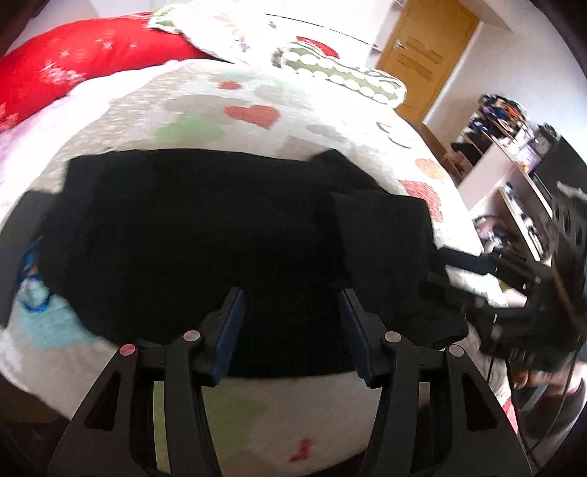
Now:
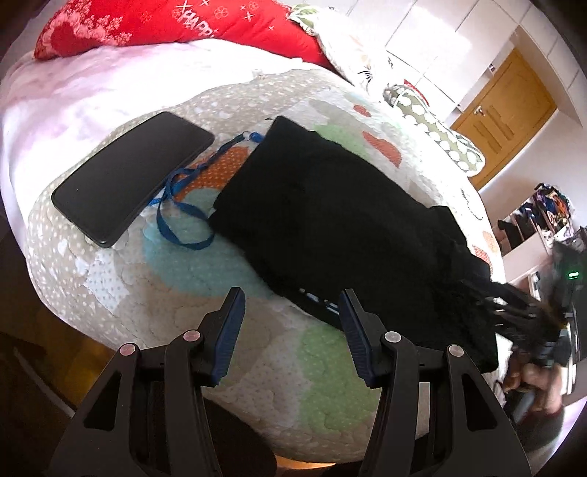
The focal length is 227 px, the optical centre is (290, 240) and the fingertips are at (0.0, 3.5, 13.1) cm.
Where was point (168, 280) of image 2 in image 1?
[35, 342]
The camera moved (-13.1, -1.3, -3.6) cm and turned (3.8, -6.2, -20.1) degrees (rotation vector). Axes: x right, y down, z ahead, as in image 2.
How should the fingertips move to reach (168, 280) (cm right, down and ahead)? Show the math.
In image 1: (35, 342)
Lens distortion: too large to triangulate
Estimated depth ≈ 12.4 cm
Right of the camera ≈ -7.5 cm
Down from the camera ≈ 2.5 cm
Offset = (right, down, depth) - fingertips = (-7.5, 2.5, 12.4) - (0.0, 3.5, 13.1) = (-7.5, -1.0, -0.7) cm
Between the fingers? no
